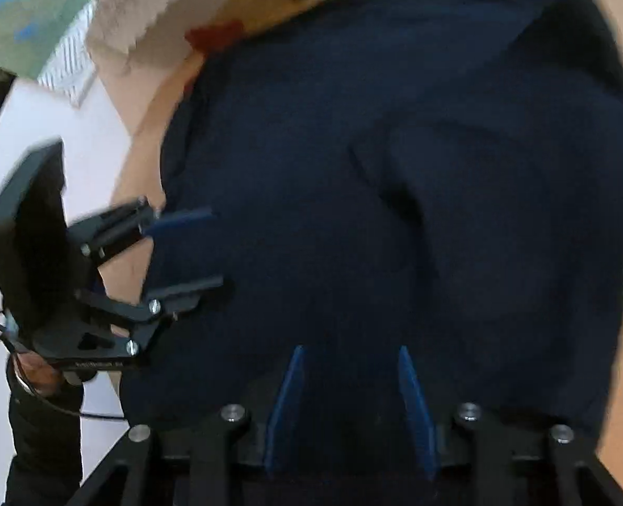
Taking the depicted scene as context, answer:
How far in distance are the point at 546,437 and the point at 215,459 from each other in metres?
0.078

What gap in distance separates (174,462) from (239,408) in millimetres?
24

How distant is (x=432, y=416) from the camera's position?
0.235 ft

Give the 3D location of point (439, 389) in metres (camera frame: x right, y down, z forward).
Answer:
(0.037, 0.041, 0.083)

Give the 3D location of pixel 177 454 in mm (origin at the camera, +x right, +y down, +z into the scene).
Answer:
(-35, 49, 63)

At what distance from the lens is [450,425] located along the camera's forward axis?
67 mm

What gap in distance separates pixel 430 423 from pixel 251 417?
47 millimetres

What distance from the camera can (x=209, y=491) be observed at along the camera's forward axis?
48 millimetres

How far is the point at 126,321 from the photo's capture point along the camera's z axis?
14.0 centimetres

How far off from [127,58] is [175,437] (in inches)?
35.48

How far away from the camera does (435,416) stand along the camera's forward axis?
0.072 m

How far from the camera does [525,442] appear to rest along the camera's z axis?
0.053m

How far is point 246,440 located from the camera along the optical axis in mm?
68

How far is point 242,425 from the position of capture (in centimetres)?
7.2

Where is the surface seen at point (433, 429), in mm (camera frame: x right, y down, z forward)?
(29, 44, 67)

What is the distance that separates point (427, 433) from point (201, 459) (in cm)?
5.5

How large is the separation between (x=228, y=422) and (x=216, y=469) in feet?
0.057

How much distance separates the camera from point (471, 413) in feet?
0.216
